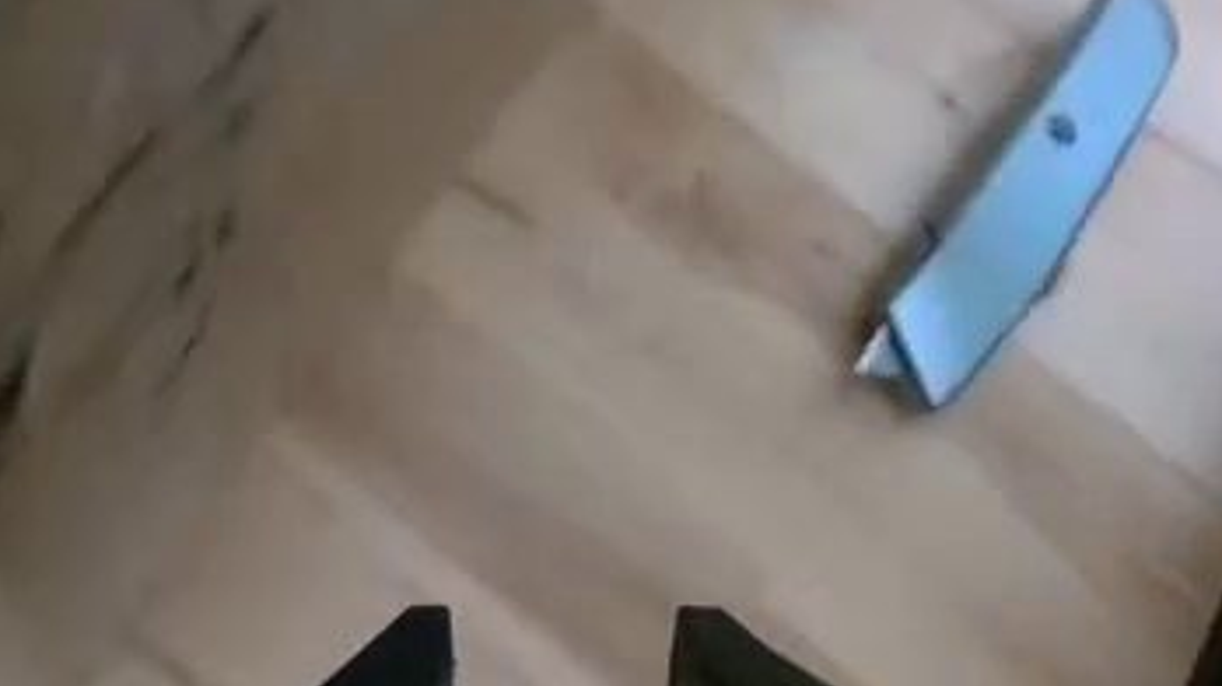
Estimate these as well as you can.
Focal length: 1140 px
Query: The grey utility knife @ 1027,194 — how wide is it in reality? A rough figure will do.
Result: 0.03 m
